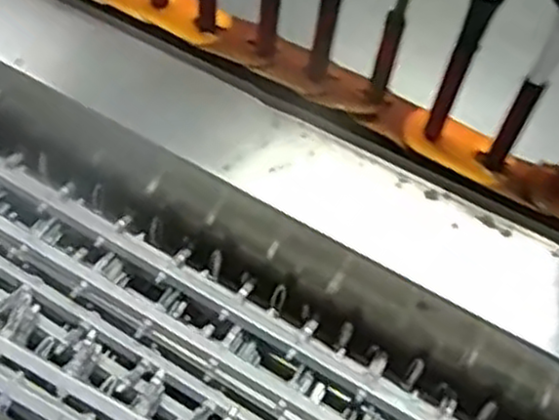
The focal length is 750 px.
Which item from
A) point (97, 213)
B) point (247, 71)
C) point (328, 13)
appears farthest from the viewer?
point (97, 213)

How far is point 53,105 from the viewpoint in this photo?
29.10 inches

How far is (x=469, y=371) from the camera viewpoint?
638 mm

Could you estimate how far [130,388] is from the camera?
24.06 inches

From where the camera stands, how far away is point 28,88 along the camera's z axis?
2.453 ft

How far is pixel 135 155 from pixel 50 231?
10.8 cm

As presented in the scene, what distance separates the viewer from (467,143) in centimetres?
59.2

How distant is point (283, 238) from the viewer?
0.682m

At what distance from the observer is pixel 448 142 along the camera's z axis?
59.1cm

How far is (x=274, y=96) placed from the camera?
0.615 m

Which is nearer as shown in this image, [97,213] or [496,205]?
[496,205]

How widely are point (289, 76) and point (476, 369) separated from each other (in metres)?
0.290

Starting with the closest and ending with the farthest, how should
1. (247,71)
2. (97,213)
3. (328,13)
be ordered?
(328,13) < (247,71) < (97,213)

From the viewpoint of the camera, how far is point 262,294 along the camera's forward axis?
0.666 m

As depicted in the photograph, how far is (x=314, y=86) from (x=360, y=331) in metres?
0.215

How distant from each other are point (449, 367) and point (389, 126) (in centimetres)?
21.4

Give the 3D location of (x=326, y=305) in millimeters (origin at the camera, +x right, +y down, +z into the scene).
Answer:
(41, 84, 667)

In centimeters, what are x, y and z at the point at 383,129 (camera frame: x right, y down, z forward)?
(8.1, -6.3, 58.8)

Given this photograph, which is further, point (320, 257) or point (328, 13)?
point (320, 257)

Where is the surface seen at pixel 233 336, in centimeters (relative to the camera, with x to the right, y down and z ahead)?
(-3.8, 10.5, 62.7)

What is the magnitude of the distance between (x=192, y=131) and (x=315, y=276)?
0.544 meters

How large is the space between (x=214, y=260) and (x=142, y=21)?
0.215 meters

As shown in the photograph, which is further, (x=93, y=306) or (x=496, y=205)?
(x=93, y=306)
